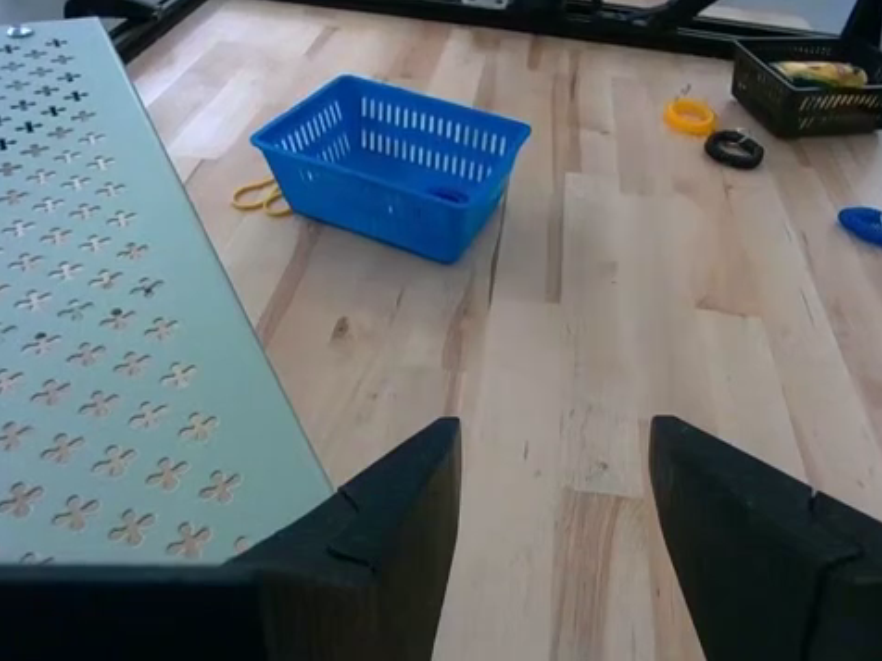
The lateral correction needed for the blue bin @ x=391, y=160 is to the left.
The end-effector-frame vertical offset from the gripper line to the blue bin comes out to 24mm up.
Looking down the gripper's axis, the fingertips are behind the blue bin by 376mm.
